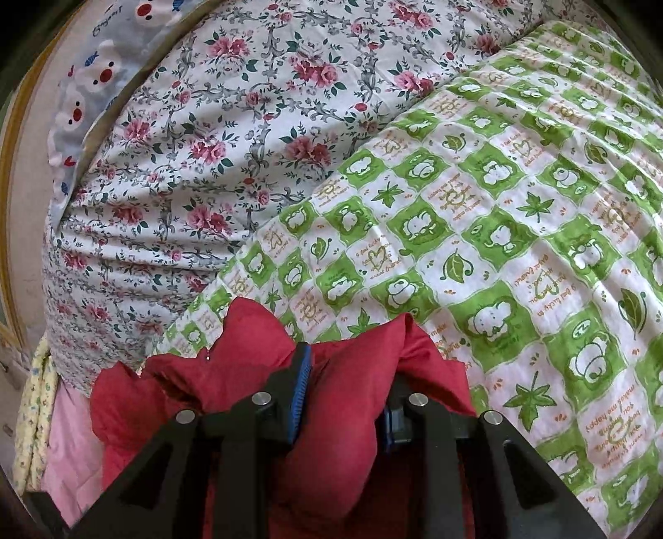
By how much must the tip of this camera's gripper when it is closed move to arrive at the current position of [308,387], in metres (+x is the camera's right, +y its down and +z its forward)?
(-0.012, 0.004, -0.035)

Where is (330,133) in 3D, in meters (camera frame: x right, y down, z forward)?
(-0.006, -0.158, 0.236)

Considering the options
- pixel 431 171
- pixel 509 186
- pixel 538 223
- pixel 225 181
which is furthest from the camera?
pixel 225 181

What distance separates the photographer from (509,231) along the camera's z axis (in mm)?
138

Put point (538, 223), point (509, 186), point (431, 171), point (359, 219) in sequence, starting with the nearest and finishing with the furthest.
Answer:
point (538, 223), point (509, 186), point (431, 171), point (359, 219)

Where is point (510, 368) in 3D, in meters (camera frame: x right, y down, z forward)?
(0.093, 0.045, 0.107)

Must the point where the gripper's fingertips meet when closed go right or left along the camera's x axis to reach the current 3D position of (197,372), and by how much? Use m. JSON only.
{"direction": "left", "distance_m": 0.086}

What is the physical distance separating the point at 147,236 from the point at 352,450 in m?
0.338

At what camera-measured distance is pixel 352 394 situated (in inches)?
3.21

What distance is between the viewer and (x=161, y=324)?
13.80 inches

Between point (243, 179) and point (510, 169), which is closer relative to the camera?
point (510, 169)

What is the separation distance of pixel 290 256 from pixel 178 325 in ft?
0.751

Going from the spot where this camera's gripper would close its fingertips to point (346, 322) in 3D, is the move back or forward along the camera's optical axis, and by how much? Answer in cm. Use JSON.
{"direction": "forward", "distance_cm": 7.4}

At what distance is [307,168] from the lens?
266mm

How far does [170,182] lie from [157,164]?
37mm

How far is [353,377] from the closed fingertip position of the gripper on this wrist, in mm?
42

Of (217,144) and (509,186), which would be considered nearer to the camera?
(509,186)

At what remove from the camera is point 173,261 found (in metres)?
0.293

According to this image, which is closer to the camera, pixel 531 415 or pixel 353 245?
pixel 531 415

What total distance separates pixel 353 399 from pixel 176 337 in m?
0.373

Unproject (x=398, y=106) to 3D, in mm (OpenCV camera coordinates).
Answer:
(68, -193, 222)

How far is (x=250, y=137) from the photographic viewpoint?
229 mm

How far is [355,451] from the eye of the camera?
66mm

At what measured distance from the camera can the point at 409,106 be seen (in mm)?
222

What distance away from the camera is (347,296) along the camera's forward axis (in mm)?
208

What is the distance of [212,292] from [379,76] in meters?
0.340

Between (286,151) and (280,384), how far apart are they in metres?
0.235
